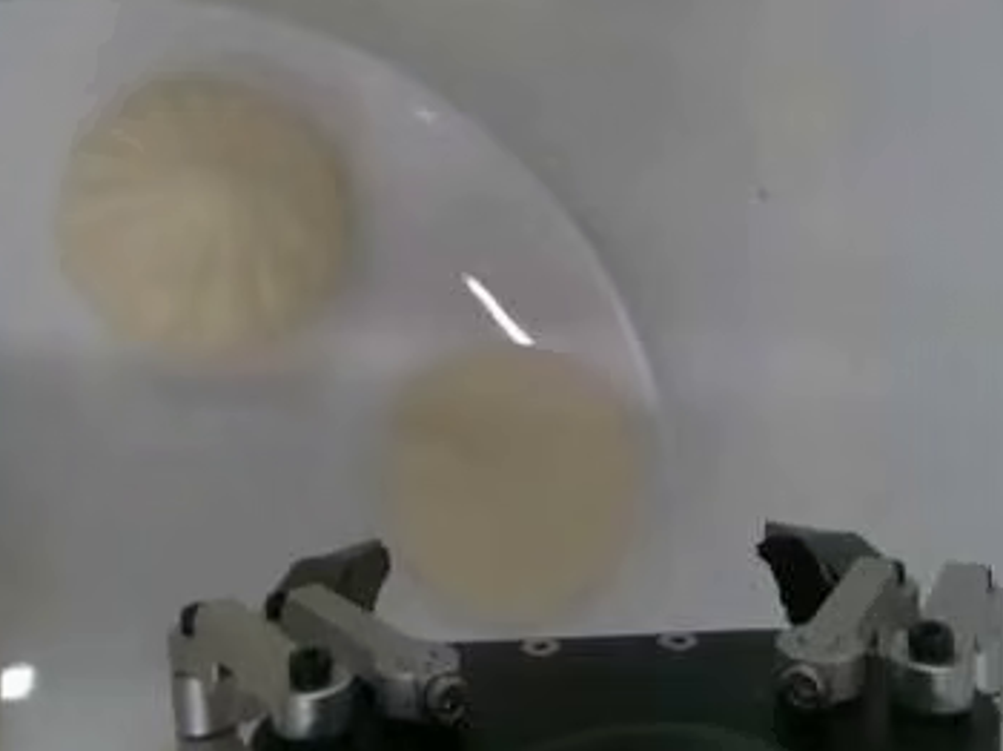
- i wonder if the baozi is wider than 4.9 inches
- no
